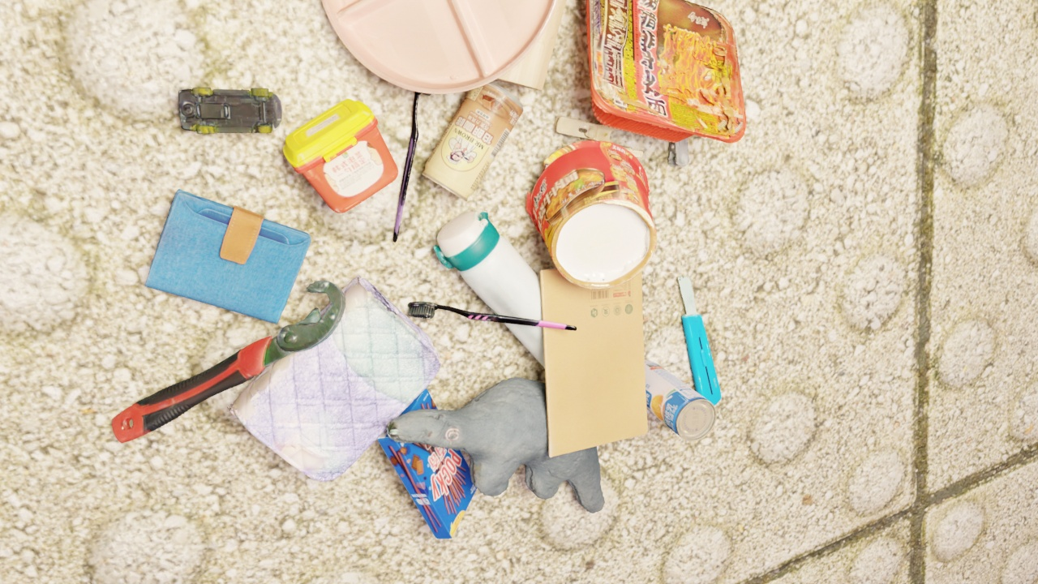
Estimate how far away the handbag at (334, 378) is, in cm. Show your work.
Edge pixels: (273, 451), (409, 318)
Physical size ≈ 20.2 cm
Size in the image = √((409 - 273)² + (451 - 318)²) = 190 px
Focal length ≈ 740 px
Depth = focal length × physical size / size in the image = 740 × 20.2 / 190 = 78.7 cm
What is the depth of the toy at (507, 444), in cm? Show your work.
Edge pixels: (387, 426), (599, 459)
Physical size ≈ 25.0 cm
Size in the image = √((599 - 387)² + (459 - 426)²) = 215 px
Depth = focal length × physical size / size in the image = 740 × 25.0 / 215 = 86.0 cm
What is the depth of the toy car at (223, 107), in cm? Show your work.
Edge pixels: (178, 110), (282, 110)
Physical size ≈ 9.6 cm
Size in the image = 282 - 178 = 104 px
Depth = focal length × physical size / size in the image = 740 × 9.6 / 104 = 68.3 cm
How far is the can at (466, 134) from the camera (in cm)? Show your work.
Edge pixels: (503, 88), (442, 188)
Physical size ≈ 12.0 cm
Size in the image = √((503 - 442)² + (188 - 88)²) = 117 px
Depth = focal length × physical size / size in the image = 740 × 12.0 / 117 = 75.9 cm
